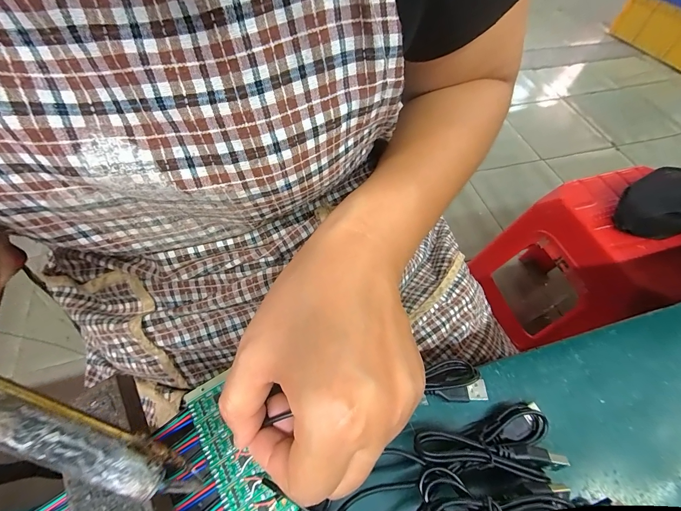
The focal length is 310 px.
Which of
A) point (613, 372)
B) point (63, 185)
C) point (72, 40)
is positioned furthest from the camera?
point (613, 372)

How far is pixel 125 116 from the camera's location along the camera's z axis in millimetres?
115

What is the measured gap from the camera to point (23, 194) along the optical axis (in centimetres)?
12.5

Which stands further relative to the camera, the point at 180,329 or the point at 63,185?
the point at 180,329

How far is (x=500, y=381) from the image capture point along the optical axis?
203 millimetres

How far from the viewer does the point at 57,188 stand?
0.410 feet

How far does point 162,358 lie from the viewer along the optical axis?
0.22 m

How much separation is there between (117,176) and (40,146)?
0.078ft

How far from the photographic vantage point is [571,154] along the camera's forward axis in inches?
65.91

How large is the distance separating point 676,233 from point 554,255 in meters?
0.19

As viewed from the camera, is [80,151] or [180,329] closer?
[80,151]

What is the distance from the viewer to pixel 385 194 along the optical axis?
0.552 ft

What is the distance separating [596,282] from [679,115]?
194.4cm

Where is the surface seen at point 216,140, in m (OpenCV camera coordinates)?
(-0.048, -0.044, 0.118)

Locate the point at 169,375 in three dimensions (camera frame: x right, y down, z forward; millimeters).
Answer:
(-129, 90, 230)

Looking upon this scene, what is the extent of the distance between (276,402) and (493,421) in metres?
0.13

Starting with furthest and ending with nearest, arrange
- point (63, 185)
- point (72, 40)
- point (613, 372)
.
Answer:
point (613, 372) → point (63, 185) → point (72, 40)

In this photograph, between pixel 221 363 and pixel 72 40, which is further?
pixel 221 363

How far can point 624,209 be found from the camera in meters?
0.57

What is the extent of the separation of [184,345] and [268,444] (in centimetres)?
10.3

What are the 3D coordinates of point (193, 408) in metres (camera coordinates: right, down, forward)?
(-0.084, 0.087, 0.175)

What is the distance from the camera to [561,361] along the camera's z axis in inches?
8.38

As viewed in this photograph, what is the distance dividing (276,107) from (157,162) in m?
0.05
